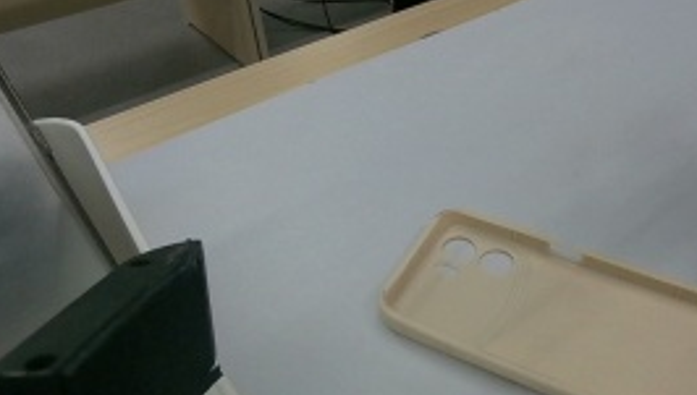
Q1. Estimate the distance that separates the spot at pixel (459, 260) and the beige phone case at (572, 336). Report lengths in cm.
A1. My estimate is 6.9 cm.

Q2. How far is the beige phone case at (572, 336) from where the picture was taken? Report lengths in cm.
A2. That's 24.7 cm.

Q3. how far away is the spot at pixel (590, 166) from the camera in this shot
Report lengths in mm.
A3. Close to 342 mm.

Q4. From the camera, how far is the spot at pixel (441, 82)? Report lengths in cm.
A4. 43.4 cm from the camera.

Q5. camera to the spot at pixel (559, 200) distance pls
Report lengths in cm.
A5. 32.1 cm.

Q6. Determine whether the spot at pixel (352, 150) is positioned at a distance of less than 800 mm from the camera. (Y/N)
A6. Y.

